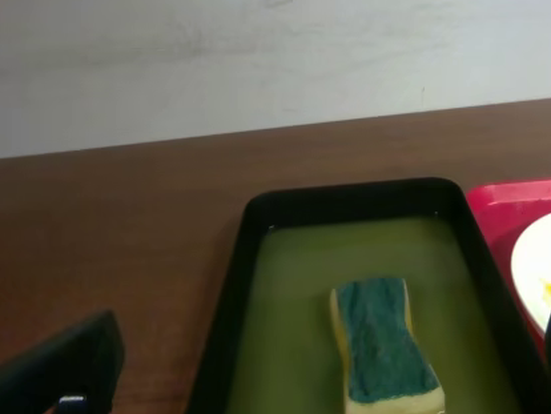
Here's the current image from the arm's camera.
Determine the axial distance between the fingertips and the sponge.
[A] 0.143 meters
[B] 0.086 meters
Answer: B
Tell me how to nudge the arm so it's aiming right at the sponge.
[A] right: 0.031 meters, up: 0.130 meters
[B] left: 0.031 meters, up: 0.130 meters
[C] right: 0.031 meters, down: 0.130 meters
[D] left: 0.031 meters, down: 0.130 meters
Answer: C
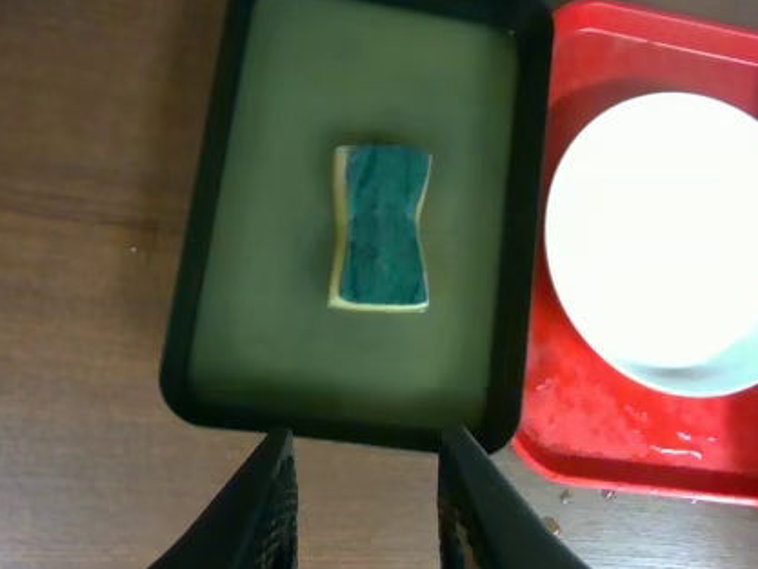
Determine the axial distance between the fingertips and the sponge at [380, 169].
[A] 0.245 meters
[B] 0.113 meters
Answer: A
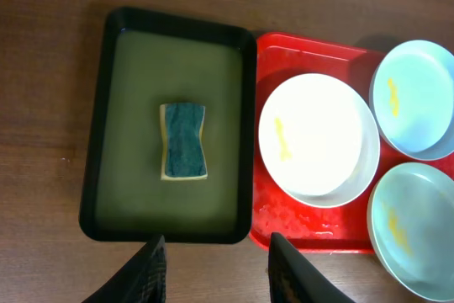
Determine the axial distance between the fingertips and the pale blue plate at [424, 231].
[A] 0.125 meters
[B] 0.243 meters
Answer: B
